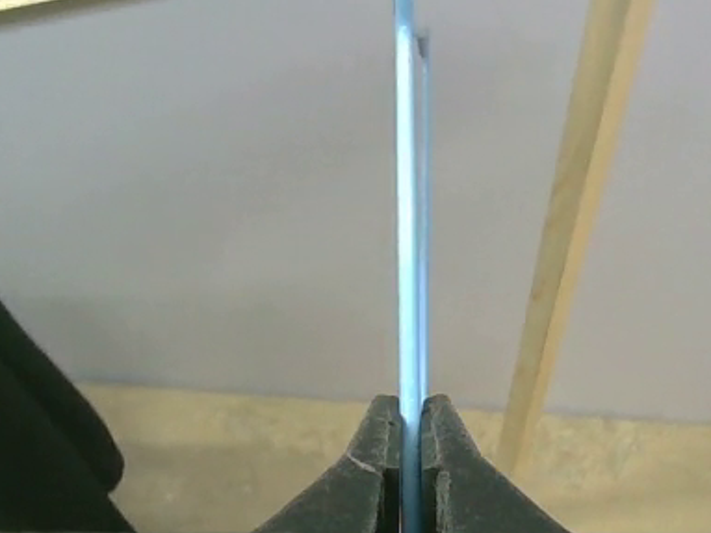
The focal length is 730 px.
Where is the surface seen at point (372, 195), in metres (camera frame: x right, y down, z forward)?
(0.014, -0.055, 0.586)

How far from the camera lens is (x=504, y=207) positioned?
1.874 ft

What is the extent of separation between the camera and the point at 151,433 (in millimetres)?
762

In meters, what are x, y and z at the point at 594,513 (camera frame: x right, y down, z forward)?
(0.230, 0.237, 0.666)

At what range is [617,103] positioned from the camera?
1.051ft

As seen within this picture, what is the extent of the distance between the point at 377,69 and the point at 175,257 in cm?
26.8

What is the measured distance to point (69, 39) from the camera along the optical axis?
0.532 m

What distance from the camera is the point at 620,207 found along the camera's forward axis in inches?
21.82

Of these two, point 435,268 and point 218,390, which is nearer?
point 435,268

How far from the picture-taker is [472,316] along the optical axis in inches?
26.11

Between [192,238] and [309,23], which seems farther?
[192,238]

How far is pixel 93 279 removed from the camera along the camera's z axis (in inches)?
27.72

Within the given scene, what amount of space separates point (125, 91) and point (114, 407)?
37.1 cm

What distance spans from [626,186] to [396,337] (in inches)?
10.30

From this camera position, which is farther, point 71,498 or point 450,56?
point 450,56

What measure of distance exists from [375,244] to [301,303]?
0.107 metres

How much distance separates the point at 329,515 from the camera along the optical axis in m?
0.084

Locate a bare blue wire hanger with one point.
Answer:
(407, 158)
